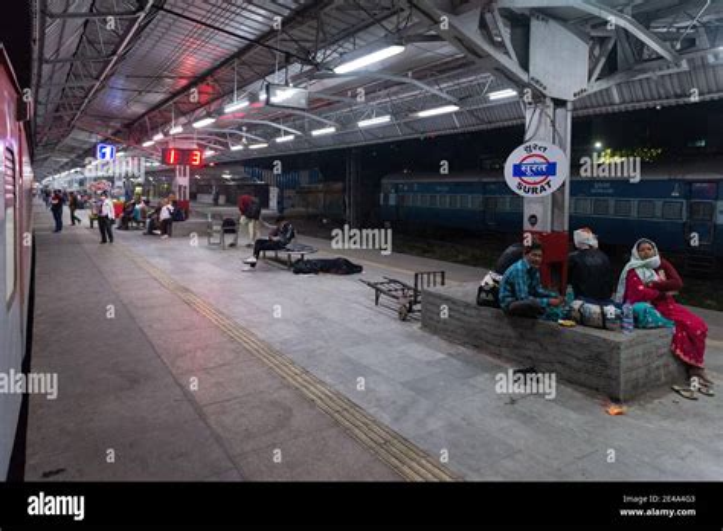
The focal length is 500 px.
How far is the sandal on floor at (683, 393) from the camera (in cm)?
533.0
